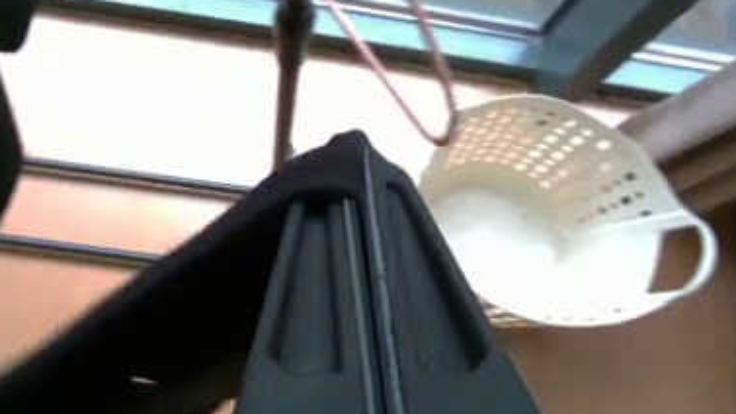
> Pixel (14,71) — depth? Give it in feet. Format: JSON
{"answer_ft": 4.1}
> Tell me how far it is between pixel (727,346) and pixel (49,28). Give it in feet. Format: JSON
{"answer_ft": 5.1}
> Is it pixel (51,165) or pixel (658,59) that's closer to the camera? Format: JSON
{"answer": "pixel (51,165)"}
